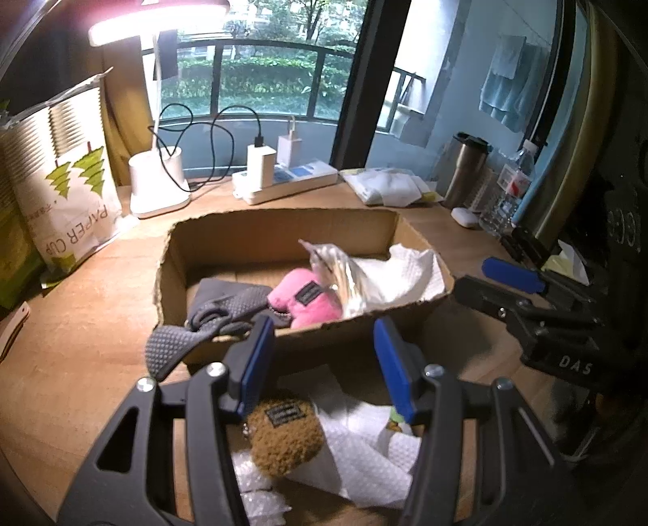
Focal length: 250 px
Q1. Is it the cardboard box at 284,231 or the grey dotted glove at 211,316 that's farther from the camera?
A1. The cardboard box.

Q2. Taking depth into account, what's the distance between the cardboard box at 284,231 and the grey dotted glove at 211,316?
A2. About 13.1 cm.

Q3. Ranking the pink plush at 312,300 and the brown plush at 284,437 by distance from the camera, which comes out farther?
A3. The pink plush.

Q4. Which sits closer to the camera, the surface at 412,136 or the surface at 502,331, in this frame?
A4. The surface at 502,331.

